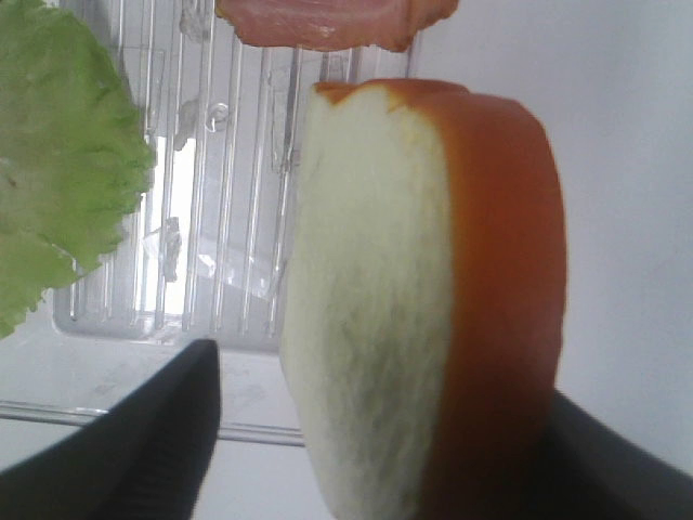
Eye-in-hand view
Comparing point column 44, row 60 and point column 435, row 129, the more distant object is point column 44, row 60.
Relative to the camera, point column 408, row 213 sits at a depth of 9.1 cm.
Between point column 435, row 129 and point column 487, row 161, the distance is 1.1 cm.
Checking point column 487, row 161 against point column 488, row 23, the farther from the camera turns out to be point column 488, row 23.
The z-distance from the camera to point column 575, row 192 is 21.6 cm.
